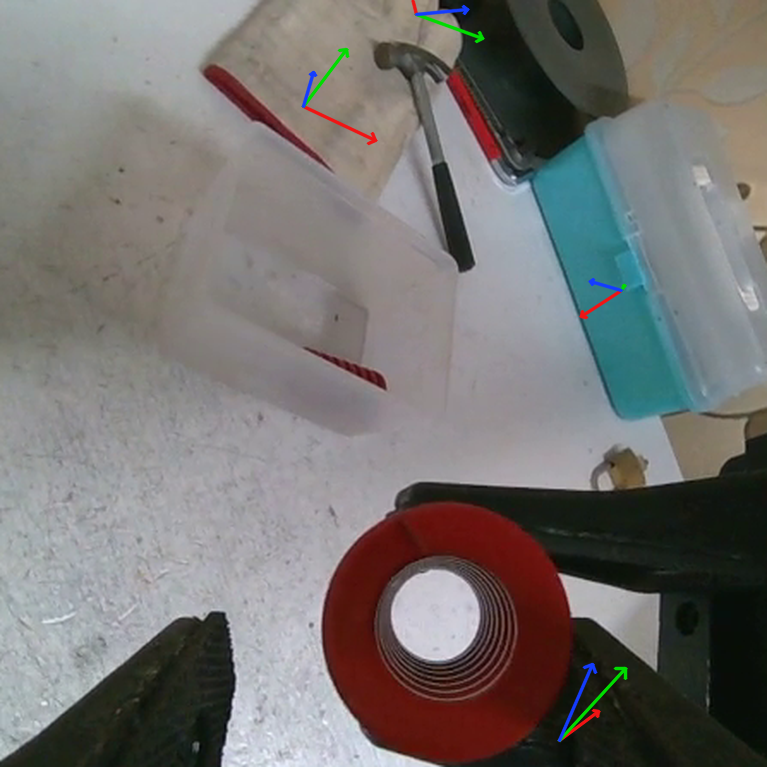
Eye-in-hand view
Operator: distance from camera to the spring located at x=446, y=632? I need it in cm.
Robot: 41.2
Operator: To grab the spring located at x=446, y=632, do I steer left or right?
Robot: right
